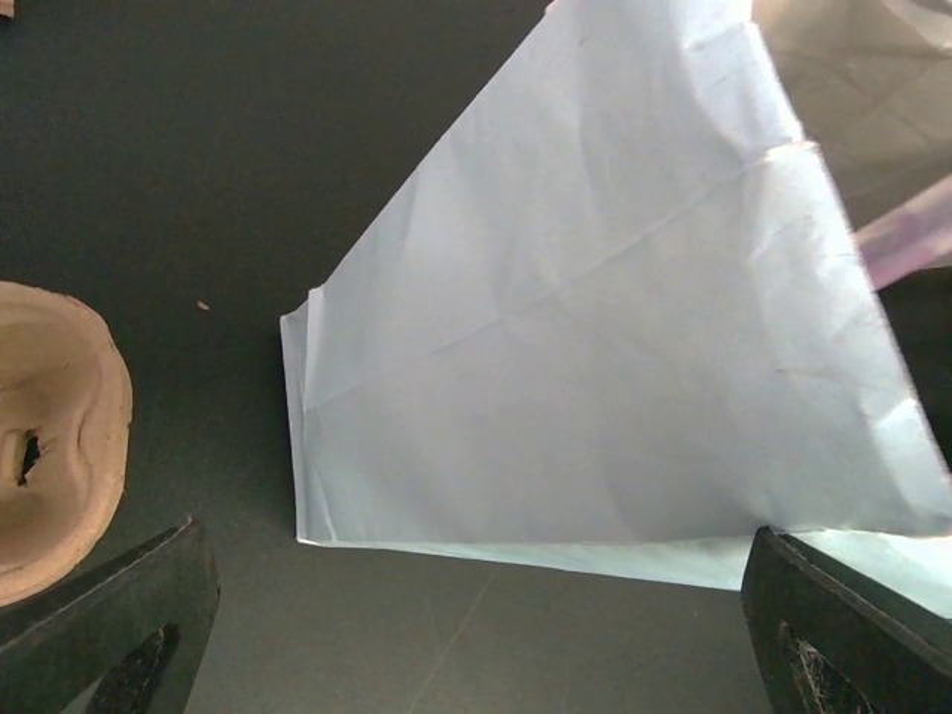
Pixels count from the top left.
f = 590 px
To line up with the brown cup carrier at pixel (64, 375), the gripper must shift left.
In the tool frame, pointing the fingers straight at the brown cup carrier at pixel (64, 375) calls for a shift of 158mm left and 28mm down.
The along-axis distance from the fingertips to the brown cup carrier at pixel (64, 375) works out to 120mm.
